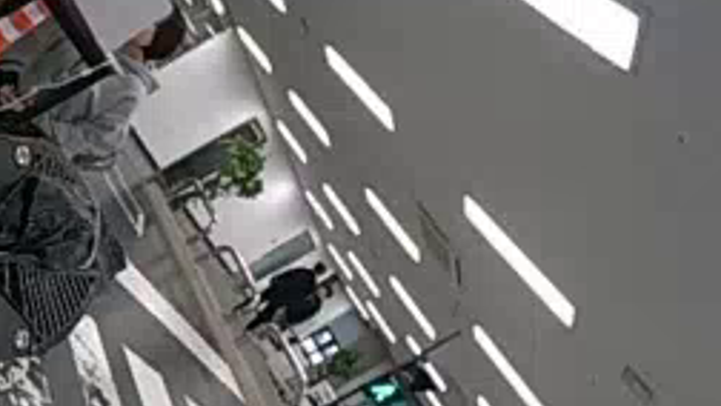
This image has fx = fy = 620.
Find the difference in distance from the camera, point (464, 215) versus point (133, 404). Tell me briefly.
Depth-wise, point (464, 215) exceeds point (133, 404) by 2.10 meters.
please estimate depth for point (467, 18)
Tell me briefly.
The distance from the camera to point (467, 18) is 3.75 meters.
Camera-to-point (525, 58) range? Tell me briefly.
From where the picture was taken, point (525, 58) is about 3.44 meters away.
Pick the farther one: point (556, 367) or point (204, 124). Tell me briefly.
Between point (556, 367) and point (204, 124), the one lying at greater depth is point (204, 124).
